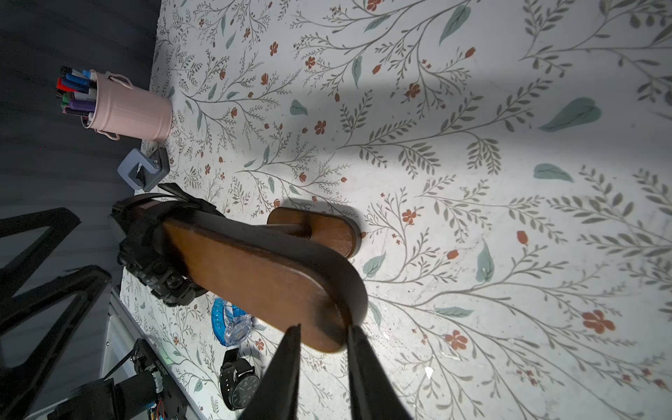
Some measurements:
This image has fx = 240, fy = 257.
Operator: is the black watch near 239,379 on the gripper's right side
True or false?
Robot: false
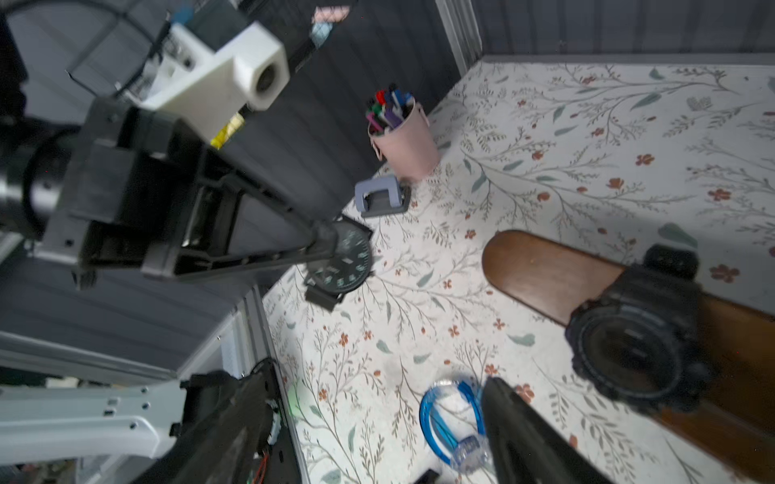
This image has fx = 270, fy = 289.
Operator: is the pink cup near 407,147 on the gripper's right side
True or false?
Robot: true
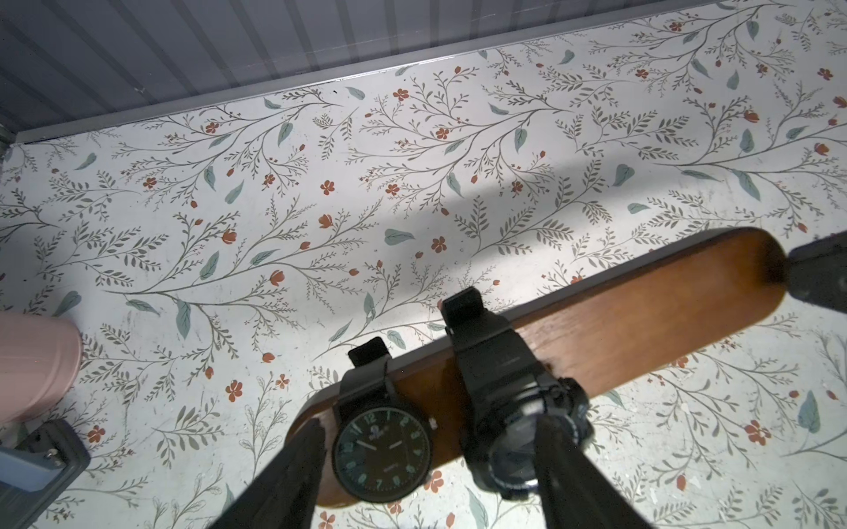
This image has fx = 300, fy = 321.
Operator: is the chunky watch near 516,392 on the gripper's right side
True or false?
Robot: true
